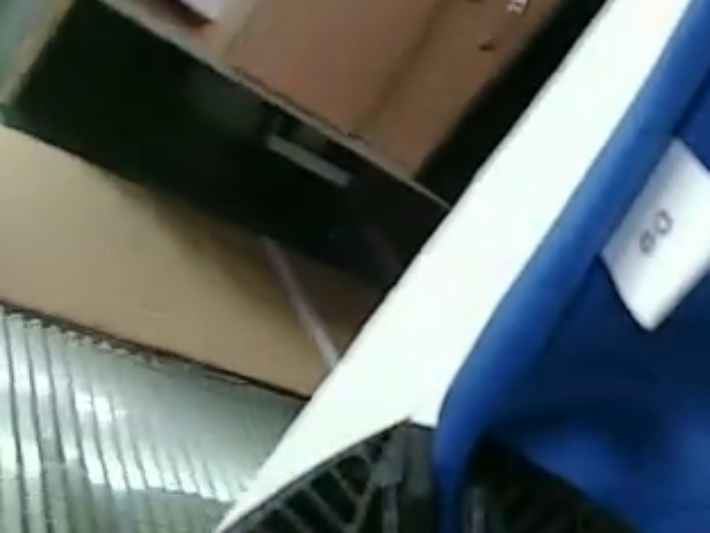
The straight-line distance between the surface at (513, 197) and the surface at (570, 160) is 0.042 metres.
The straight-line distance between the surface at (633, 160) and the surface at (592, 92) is 0.474 metres.
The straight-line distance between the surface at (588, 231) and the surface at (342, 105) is 1.581 metres.
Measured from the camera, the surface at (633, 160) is 0.108 metres away.
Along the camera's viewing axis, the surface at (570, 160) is 0.554 metres out.
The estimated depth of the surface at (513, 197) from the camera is 0.579 metres.
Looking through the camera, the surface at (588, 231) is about 0.111 metres away.
